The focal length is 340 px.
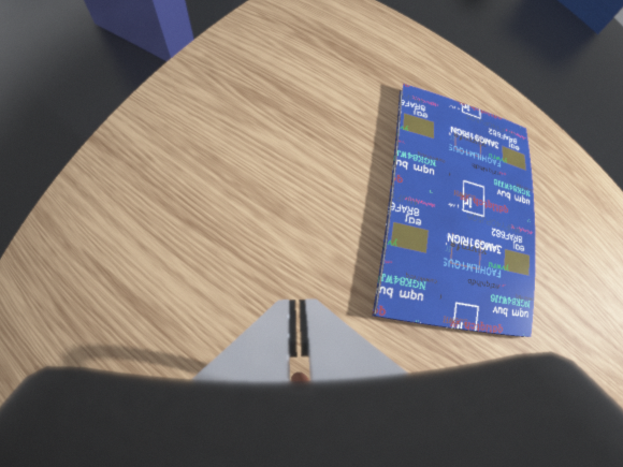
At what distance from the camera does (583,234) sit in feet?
0.981

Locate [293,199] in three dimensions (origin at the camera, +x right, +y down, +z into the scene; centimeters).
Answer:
(-1.5, -2.8, 27.5)

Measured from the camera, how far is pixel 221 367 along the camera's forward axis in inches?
2.93

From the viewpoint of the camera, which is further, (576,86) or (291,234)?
(576,86)

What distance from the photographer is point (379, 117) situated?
30.6 cm

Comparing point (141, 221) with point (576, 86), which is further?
point (576, 86)

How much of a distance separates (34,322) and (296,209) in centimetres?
26.1

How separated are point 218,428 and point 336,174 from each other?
0.868 feet

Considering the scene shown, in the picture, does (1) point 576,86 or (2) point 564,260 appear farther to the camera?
(1) point 576,86

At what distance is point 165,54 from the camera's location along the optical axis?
4.108ft

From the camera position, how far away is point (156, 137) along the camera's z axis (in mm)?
279

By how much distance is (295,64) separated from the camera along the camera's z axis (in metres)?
0.315

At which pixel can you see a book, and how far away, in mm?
[459,220], 272 mm

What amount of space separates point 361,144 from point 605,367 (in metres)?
0.377

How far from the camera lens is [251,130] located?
0.948 ft

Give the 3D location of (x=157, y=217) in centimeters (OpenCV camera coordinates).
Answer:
(-12.8, -1.3, 26.0)

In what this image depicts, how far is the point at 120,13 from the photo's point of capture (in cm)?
113.1

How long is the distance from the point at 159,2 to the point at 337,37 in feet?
3.609
